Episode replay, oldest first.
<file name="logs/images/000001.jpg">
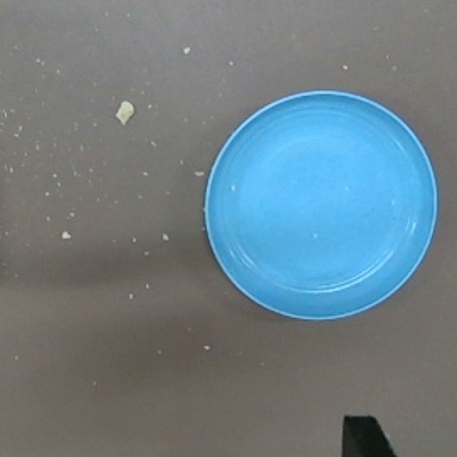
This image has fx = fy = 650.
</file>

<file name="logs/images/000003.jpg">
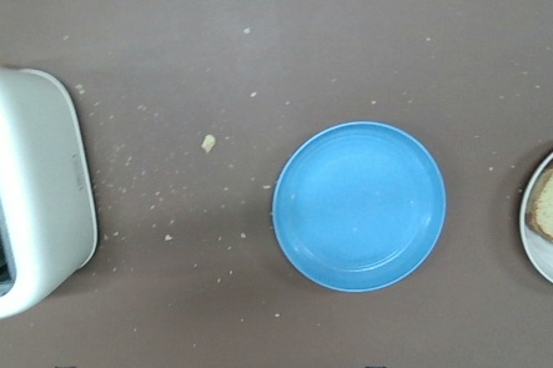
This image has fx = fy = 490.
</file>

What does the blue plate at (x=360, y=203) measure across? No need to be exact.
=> around 20 centimeters
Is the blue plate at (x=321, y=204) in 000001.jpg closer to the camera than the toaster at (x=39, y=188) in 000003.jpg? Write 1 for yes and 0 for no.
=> 0
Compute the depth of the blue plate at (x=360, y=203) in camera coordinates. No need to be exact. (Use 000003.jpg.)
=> around 57 centimeters
